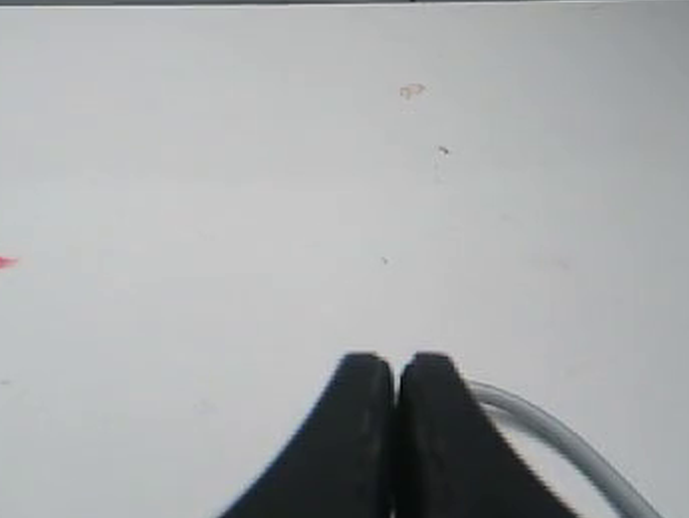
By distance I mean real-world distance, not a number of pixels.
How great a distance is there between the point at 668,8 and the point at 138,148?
38.2 centimetres

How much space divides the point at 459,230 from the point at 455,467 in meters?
0.371

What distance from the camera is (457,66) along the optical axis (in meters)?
0.597

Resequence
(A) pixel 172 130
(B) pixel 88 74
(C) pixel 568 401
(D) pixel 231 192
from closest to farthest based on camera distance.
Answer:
(C) pixel 568 401, (D) pixel 231 192, (A) pixel 172 130, (B) pixel 88 74

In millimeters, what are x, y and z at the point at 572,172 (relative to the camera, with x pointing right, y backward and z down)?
(117, -497, -44)

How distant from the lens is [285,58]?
60.6cm

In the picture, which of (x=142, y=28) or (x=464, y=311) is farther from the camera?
(x=142, y=28)

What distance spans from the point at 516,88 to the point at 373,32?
11.7 cm

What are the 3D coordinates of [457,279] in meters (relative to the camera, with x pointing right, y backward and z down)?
(0.049, -0.426, 0.009)

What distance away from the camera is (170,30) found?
640 mm

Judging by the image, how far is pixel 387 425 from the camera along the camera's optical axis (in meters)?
0.099

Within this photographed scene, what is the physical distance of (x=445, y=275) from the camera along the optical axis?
1.407 feet

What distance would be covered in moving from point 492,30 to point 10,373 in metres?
0.393

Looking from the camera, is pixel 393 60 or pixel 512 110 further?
pixel 393 60

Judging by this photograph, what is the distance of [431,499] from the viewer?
85 millimetres

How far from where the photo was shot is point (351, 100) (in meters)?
0.562

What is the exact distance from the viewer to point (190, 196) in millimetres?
482

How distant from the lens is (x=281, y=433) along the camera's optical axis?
0.357 meters

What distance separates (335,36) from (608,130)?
0.197 meters

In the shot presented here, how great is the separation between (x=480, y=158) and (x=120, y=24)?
280 mm

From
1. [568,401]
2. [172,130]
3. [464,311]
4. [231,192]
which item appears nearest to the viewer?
[568,401]

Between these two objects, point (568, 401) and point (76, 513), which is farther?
point (568, 401)

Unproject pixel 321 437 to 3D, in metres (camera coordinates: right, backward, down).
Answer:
(-0.002, -0.095, 0.017)
